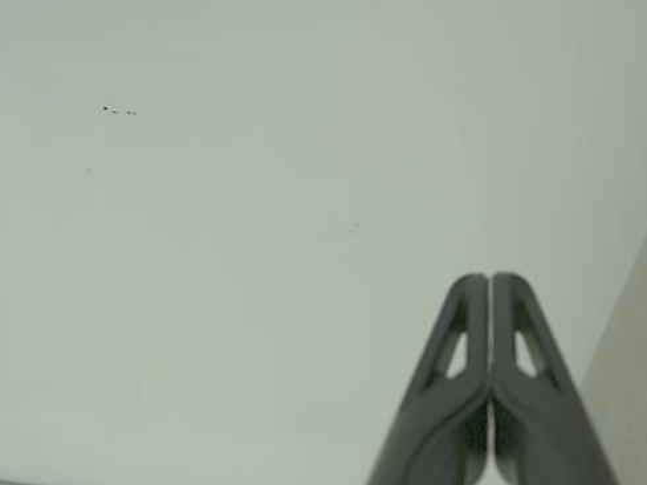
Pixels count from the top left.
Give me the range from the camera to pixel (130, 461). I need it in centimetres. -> 109.7 cm
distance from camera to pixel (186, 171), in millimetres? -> 760 mm
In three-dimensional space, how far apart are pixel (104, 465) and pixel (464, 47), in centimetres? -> 88.9 cm
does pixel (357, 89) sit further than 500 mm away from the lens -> yep
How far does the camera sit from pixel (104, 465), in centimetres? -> 112.3 cm
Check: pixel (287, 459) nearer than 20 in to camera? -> nope
